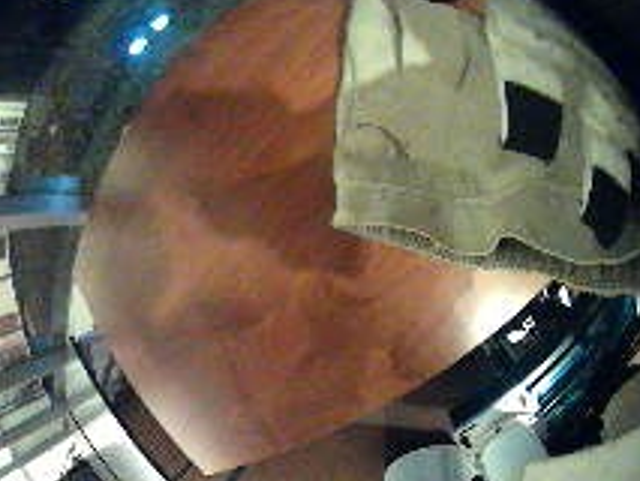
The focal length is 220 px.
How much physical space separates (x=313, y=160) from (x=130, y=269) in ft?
1.128

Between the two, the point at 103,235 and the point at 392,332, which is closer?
the point at 392,332

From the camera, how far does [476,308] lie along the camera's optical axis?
198 mm

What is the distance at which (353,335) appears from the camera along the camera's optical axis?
0.223m

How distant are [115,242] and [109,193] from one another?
10.3 cm

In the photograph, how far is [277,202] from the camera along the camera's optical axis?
252 mm

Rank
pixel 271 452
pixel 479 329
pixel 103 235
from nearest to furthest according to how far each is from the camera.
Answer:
1. pixel 479 329
2. pixel 271 452
3. pixel 103 235

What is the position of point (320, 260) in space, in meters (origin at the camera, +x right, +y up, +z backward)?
(0.000, -0.020, -0.237)

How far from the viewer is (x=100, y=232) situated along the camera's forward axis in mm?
342

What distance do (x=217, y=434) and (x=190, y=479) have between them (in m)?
1.792

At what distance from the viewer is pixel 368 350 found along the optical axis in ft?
0.714

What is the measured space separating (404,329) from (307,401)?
14.7cm

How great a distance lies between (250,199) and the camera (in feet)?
0.851

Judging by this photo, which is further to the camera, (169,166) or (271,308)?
(169,166)

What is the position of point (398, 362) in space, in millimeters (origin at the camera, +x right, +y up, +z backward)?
(87, -123, -209)

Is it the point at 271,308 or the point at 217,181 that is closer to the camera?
the point at 271,308

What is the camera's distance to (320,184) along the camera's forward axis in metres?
0.242

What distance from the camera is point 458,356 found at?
7.71 inches

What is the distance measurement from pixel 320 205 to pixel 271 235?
62mm

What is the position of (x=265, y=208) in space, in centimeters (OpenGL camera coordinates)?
(-5.9, 3.7, -25.4)

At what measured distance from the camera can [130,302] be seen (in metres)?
0.309

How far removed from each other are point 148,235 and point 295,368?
301 mm

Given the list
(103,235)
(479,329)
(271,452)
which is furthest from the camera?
(103,235)
